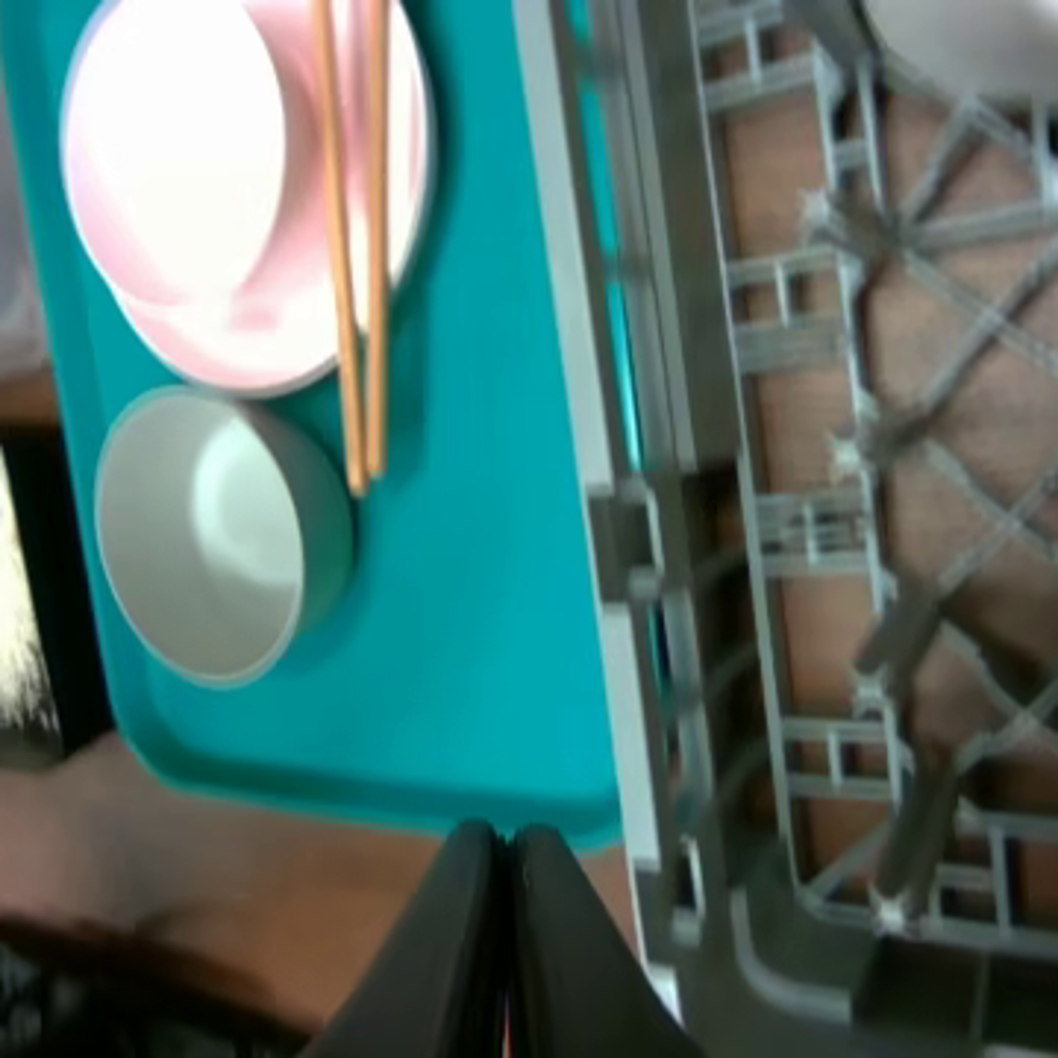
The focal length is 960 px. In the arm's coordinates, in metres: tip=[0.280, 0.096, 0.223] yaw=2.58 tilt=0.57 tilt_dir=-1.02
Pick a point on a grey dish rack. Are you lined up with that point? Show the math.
Grey dish rack: at (847, 950)
Going straight down, the gripper lands at: (875, 523)
Error right in the picture ≈ 0.005 m, ignoring height (the point only appears left of the landing spot because of the viewpoint)
Error up in the picture ≈ -0.128 m
Picture right, in the arm's axes = (cos(yaw), sin(yaw)) = (cos(2.58), sin(2.58)) = (-0.846, 0.533)
Picture up, in the arm's axes = (-sin(yaw), cos(yaw)) = (-0.533, -0.846)
Move = error right × picture right + error up × picture up = 0.005 × (-0.846, 0.533) + (-0.128) × (-0.533, -0.846) = (0.064, 0.111) m
Target = tip + move = (0.280, 0.096) + (0.064, 0.111) = (0.344, 0.207) m
Length of the move = √(0.064² + 0.111²) = 0.128 m
Lined up (within 0.02 m)? 0.128 ≥ 0.02, so no
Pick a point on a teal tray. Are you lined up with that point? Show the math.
Teal tray: at (424, 721)
Going straight down, the gripper lands at: (875, 523)
Error right in the picture ≈ -0.172 m
Error up in the picture ≈ -0.102 m
Picture right, in the arm's axes = (cos(yaw), sin(yaw)) = (cos(2.58), sin(2.58)) = (-0.846, 0.533)
Picture up, in the arm's axes = (-sin(yaw), cos(yaw)) = (-0.533, -0.846)
Move = error right × picture right + error up × picture up = -0.172 × (-0.846, 0.533) + (-0.102) × (-0.533, -0.846) = (0.200, -0.005) m
Target = tip + move = (0.280, 0.096) + (0.200, -0.005) = (0.480, 0.091) m
Length of the move = √(0.200² + (-0.005)²) = 0.200 m
Lined up (within 0.02 m)? 0.200 ≥ 0.02, so no
